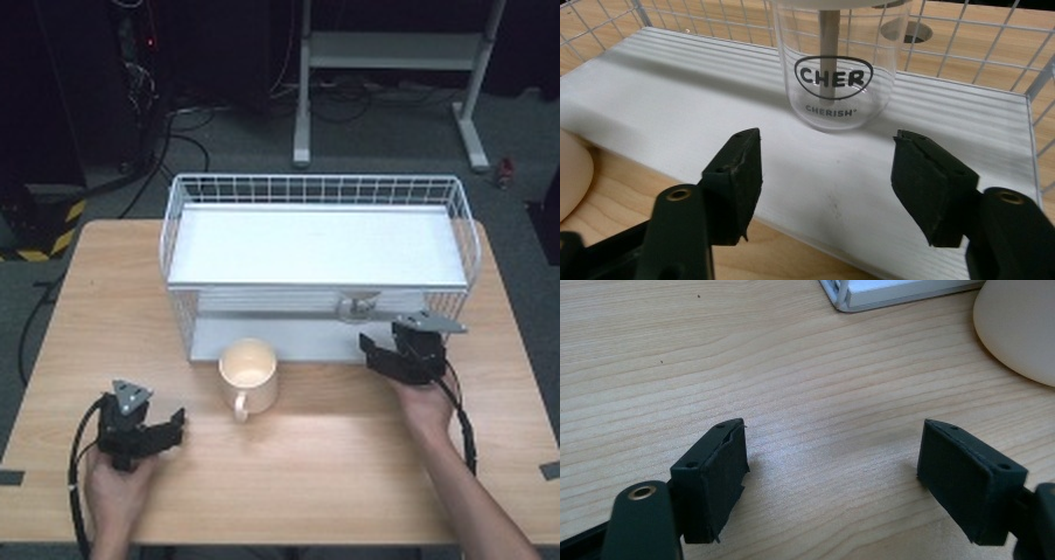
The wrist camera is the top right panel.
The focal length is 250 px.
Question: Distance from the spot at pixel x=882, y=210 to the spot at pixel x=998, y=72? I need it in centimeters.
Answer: 18.4 centimeters or so.

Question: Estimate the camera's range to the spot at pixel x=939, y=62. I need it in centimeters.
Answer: Roughly 23.7 centimeters from the viewpoint.

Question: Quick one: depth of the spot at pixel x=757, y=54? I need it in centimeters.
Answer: Roughly 24.2 centimeters.

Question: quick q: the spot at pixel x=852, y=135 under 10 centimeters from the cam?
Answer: No

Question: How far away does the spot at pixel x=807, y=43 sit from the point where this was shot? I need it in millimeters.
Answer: I'd estimate 117 millimeters.

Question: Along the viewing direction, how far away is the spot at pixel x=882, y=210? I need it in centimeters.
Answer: I'd estimate 13.3 centimeters.

